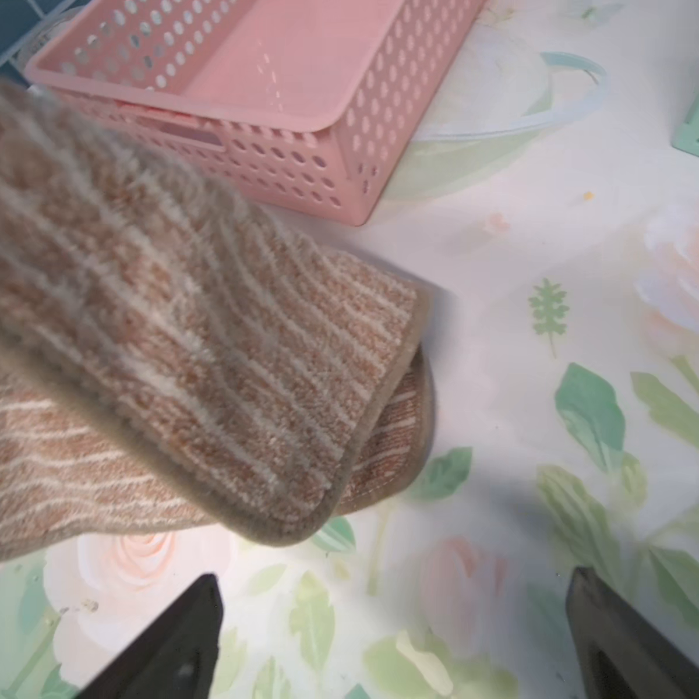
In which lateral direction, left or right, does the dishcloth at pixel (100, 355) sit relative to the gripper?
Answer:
Left
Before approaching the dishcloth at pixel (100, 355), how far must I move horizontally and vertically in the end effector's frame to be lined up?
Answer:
7.9 centimetres to the left; 4.0 centimetres up
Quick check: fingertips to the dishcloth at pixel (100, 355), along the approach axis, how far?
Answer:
3.5 centimetres
